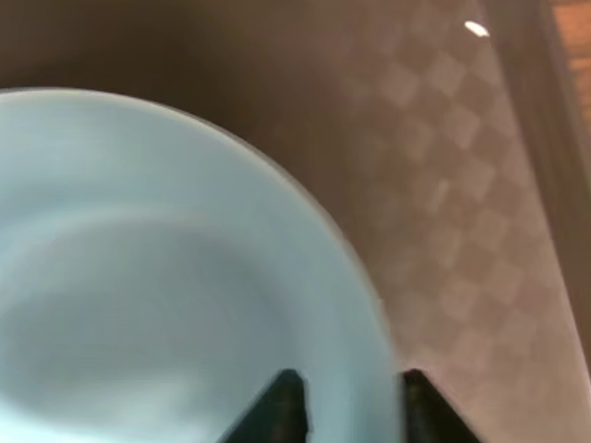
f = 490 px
(1) How far is the light blue cup beyond where the jaws currently end, along the gripper axis? Answer in a sentence.
Solution: To be level with the light blue cup, the gripper must still advance 0.030 meters.
(2) Please give the horizontal and the vertical move that line up the jaws with the light blue cup. Answer in a sentence.
Solution: Before approaching the light blue cup, the arm must first move 0.056 meters left and 0.010 meters up.
